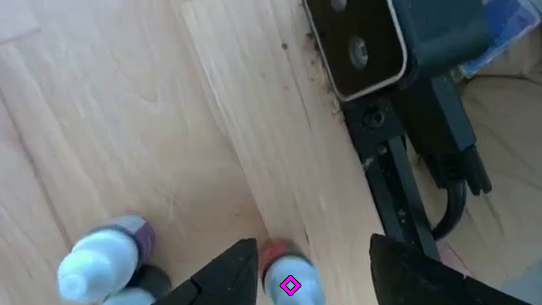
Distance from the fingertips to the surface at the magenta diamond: 1.7 centimetres.
